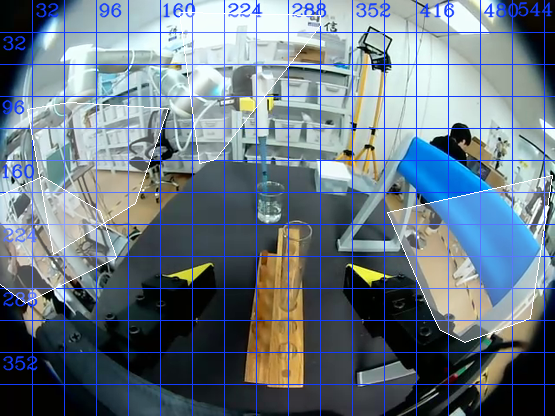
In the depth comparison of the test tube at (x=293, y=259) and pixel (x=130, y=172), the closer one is the test tube at (x=293, y=259).
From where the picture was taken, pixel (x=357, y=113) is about 147 cm away.
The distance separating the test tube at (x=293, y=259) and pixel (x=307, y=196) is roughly 42 cm.
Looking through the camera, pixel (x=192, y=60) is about 134 cm away.
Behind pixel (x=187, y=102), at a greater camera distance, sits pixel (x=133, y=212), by 108 cm.
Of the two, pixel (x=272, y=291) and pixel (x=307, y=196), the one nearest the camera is pixel (x=272, y=291).
